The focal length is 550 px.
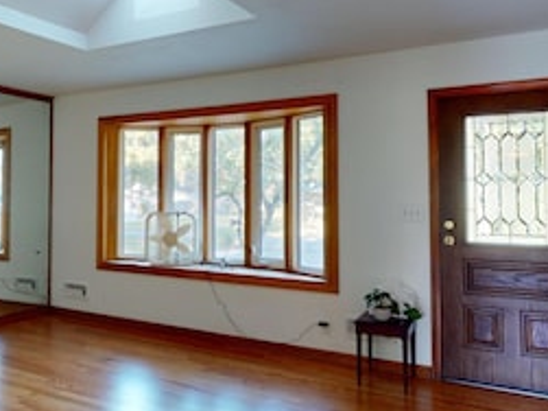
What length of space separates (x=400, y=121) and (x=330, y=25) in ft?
3.20

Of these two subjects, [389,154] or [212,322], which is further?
[212,322]

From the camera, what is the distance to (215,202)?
17.2 ft

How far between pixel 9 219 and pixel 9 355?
2.03 m

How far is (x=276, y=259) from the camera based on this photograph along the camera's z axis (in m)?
4.85

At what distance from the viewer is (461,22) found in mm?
3353

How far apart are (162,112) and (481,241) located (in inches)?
115

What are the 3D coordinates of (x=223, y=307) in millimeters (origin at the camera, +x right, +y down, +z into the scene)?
(-443, 846, 4688)

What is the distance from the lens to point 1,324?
16.9 ft

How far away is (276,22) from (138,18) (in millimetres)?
1016

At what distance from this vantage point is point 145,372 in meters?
3.88

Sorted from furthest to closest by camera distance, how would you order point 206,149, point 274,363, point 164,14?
point 206,149
point 274,363
point 164,14

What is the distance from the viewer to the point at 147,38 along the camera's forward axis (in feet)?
11.8

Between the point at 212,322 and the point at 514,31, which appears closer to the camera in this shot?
the point at 514,31

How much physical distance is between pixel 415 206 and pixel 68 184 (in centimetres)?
352

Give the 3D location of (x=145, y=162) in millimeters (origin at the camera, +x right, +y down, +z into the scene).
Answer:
(-1317, -443, 5465)

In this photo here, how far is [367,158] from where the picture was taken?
162 inches

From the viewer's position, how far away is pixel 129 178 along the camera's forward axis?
18.0 ft

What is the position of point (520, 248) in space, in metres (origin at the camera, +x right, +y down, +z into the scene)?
(1.58, 0.26, 3.66)

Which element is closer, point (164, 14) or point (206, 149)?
point (164, 14)

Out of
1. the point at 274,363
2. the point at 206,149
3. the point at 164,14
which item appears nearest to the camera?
the point at 164,14

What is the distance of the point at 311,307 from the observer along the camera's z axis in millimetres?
4311

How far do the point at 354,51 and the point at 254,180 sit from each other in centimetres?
154
